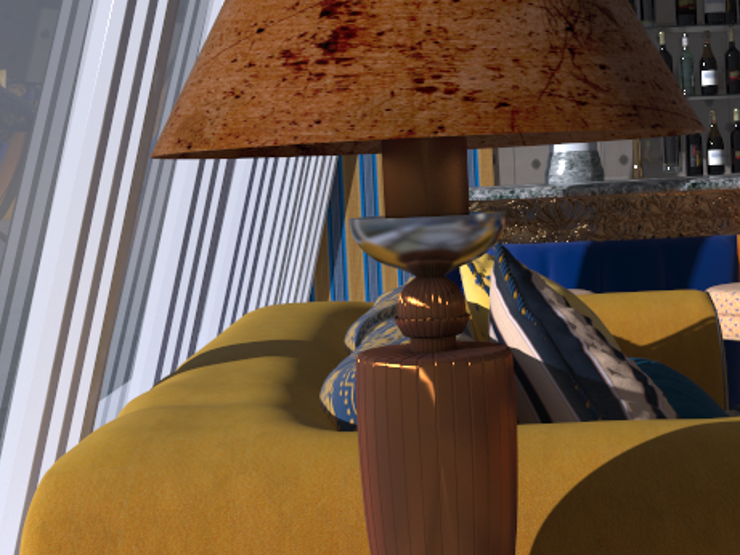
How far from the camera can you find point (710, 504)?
4.30 feet

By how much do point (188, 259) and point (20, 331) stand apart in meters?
16.1

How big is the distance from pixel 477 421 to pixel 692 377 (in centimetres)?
177

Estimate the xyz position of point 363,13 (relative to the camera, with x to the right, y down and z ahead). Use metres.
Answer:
(0.00, -0.18, 0.98)

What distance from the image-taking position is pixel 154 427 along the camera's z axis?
147 cm

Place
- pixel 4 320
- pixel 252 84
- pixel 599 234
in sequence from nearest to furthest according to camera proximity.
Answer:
pixel 252 84
pixel 599 234
pixel 4 320

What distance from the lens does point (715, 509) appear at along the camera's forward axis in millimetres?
1309

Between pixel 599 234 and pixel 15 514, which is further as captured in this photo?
pixel 599 234

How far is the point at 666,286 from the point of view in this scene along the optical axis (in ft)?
13.3

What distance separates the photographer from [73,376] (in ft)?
10.6

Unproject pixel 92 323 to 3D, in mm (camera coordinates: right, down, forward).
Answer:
(-623, 102, 3218)

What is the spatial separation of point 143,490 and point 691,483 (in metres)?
0.51

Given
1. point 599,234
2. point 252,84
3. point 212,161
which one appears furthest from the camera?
point 212,161

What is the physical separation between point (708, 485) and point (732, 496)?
2 cm

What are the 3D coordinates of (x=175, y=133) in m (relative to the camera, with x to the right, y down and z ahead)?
(-0.14, -0.11, 1.06)

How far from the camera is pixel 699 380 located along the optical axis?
9.17ft

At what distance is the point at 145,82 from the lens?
318 cm

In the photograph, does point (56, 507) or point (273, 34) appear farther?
point (56, 507)

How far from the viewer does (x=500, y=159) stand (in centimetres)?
1068

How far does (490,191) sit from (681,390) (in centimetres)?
207

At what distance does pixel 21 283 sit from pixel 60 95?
2.71 m

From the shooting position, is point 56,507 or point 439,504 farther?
point 56,507

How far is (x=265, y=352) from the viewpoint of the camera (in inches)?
79.9
